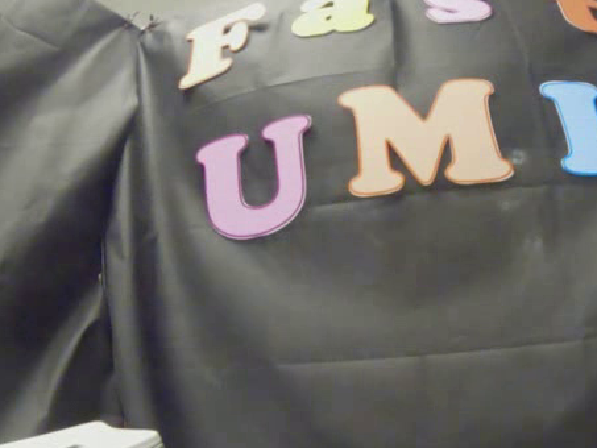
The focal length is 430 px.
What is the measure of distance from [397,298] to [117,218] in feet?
2.46

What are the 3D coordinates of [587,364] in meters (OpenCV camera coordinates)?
(0.537, 0.291, 0.621)

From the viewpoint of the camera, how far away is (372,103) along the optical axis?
90.1 cm

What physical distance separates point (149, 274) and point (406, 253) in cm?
61.4

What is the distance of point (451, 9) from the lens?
91.2 cm

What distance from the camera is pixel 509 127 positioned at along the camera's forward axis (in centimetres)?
80.5

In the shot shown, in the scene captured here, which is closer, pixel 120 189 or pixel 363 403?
pixel 363 403

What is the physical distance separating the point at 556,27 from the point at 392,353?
3.333ft

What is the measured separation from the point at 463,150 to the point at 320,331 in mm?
502

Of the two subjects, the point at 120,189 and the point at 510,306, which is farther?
the point at 120,189

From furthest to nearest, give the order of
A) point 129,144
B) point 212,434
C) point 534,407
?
point 129,144, point 212,434, point 534,407

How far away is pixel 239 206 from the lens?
3.093 feet

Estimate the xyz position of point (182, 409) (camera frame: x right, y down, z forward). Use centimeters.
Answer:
(-29.7, 44.7, 86.8)

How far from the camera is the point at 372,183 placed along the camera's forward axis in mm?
850

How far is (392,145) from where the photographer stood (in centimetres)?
86.4

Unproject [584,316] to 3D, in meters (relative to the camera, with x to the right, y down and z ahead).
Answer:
(0.533, 0.185, 0.648)

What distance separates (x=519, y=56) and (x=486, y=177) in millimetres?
396

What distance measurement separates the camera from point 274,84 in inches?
39.46

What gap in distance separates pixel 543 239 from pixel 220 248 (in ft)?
2.20

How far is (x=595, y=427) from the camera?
580 mm

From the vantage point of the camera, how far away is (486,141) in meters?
0.80

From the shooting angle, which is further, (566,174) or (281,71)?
(281,71)

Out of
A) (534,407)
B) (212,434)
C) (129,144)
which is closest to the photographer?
(534,407)
